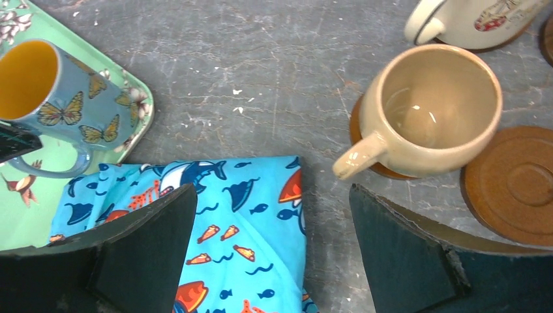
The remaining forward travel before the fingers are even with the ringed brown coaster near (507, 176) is seven centimetres.
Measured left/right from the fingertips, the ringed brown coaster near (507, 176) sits twenty-two centimetres to the right.
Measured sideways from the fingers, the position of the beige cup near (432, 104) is fifteen centimetres to the right.
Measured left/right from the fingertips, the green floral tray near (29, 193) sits thirty-two centimetres to the left.
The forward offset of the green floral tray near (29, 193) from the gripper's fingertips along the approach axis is eleven centimetres.
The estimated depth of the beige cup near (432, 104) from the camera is twenty-seven centimetres.
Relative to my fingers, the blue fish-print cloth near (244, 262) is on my left.
